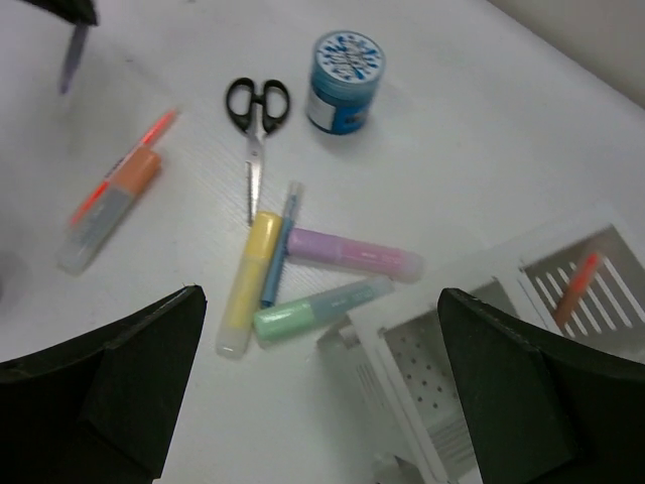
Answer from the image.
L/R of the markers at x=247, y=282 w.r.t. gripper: left
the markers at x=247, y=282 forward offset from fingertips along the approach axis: 9.9 cm
